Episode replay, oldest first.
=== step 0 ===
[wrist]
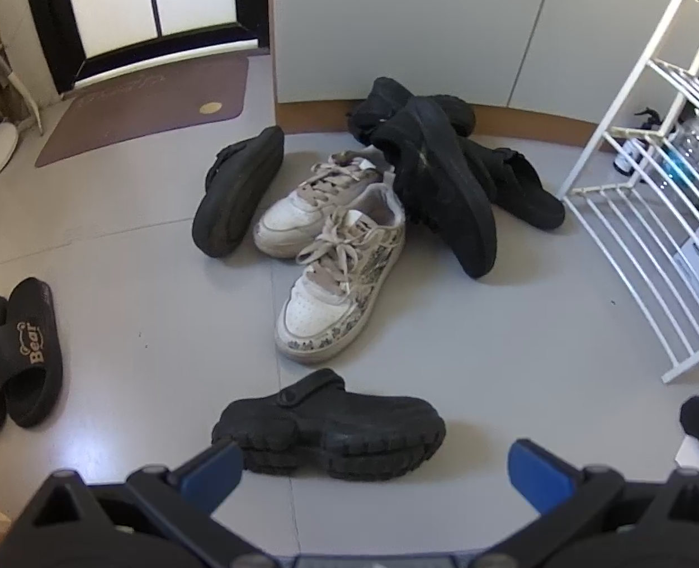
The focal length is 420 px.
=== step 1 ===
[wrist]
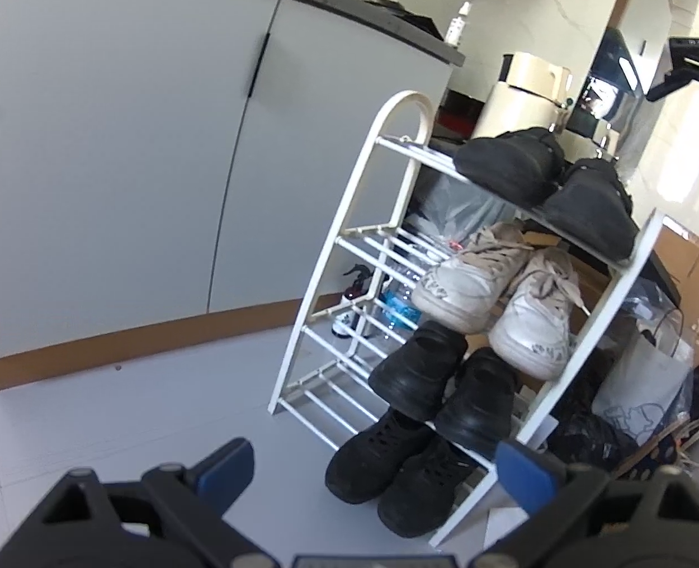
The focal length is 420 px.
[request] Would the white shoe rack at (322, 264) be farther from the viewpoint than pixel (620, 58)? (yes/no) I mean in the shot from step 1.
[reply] No.
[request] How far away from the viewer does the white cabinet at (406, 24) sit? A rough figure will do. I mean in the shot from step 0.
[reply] 64cm.
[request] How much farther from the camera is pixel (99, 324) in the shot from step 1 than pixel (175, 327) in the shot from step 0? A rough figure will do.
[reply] 11cm.
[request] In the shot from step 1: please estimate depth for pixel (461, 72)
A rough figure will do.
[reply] 150cm.
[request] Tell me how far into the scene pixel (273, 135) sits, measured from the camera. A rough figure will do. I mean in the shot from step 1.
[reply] 73cm.
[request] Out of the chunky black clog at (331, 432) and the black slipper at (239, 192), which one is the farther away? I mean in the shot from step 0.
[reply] The black slipper.
